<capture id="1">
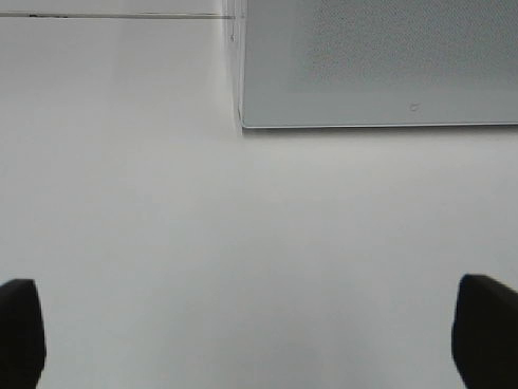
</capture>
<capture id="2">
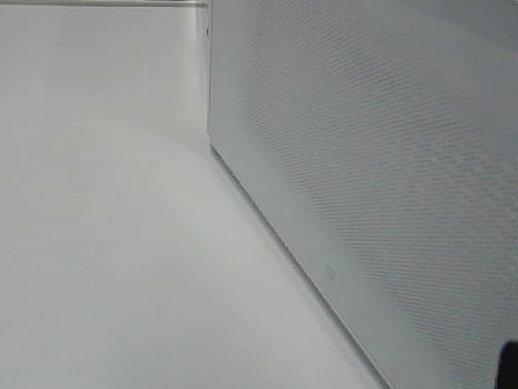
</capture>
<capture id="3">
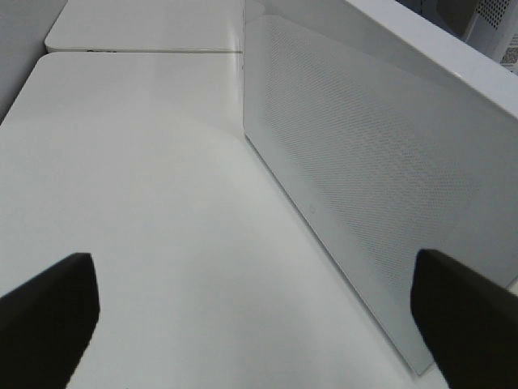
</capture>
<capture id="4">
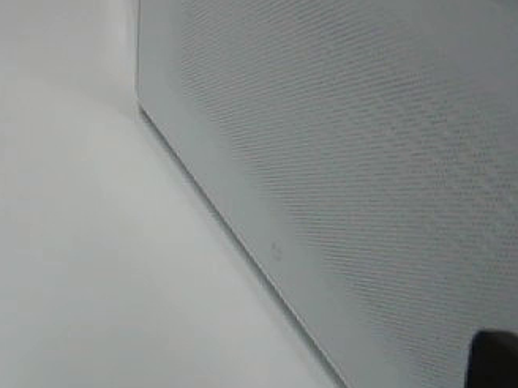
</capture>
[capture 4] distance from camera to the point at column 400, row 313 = 12.7 inches
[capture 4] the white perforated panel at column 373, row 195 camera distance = 12.2 inches
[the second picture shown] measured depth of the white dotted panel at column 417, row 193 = 11.7 inches
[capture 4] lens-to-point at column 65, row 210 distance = 17.5 inches
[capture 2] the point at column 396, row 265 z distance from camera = 13.0 inches
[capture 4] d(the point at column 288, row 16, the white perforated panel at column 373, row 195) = 3.2 inches
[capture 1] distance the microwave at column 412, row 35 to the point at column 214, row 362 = 12.0 inches
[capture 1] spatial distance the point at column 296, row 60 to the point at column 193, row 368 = 10.2 inches
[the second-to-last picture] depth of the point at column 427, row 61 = 8.5 inches
